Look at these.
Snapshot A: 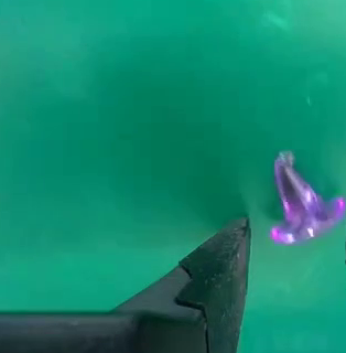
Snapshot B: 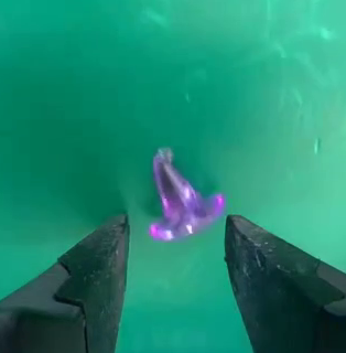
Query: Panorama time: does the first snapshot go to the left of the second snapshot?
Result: Yes
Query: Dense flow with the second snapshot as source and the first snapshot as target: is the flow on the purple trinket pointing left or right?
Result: Right
